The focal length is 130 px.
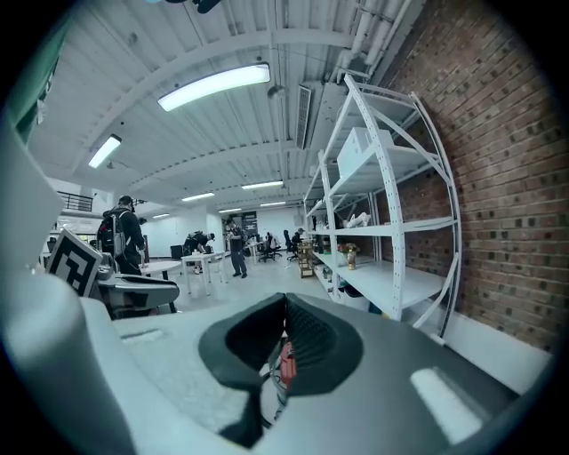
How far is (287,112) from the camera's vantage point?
1.69 m

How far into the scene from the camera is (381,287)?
759mm

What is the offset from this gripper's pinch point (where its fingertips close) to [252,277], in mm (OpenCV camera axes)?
(-831, 1183, 3084)

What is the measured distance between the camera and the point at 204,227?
5131mm

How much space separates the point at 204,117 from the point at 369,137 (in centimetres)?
223.3

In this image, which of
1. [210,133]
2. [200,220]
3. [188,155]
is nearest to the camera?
[210,133]

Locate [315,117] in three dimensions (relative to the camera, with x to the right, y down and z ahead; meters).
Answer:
(0.408, -1.576, 1.568)

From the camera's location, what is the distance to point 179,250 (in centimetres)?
505.5

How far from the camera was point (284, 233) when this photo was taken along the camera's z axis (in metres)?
5.13

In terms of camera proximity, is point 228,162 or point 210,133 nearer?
point 210,133

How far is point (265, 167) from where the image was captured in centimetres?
341.0

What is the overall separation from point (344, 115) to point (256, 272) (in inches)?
149.68

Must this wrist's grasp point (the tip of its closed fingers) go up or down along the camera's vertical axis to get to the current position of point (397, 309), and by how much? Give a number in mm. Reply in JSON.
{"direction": "down", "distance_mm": 327}

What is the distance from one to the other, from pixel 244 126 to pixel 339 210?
230.3 centimetres

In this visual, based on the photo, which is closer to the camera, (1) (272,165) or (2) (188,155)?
(2) (188,155)

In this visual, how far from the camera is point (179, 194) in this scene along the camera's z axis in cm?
412.5

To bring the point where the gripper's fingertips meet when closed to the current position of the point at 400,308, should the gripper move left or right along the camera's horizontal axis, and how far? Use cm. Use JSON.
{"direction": "right", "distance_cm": 54.2}

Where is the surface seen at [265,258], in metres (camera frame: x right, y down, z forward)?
(-0.873, 1.239, 5.449)

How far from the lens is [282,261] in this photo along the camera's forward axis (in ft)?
15.76

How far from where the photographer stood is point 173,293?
6.36 inches

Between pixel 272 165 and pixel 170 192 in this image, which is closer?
pixel 272 165

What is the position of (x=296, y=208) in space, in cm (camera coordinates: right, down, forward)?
(43.3, -86.0, 570.7)

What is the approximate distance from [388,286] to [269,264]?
13.515ft

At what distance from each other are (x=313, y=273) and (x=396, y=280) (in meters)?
2.62

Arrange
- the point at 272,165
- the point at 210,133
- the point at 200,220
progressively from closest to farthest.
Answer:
the point at 210,133 → the point at 272,165 → the point at 200,220

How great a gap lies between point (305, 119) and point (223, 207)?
487.6cm

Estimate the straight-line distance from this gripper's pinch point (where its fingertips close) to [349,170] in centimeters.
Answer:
98.1
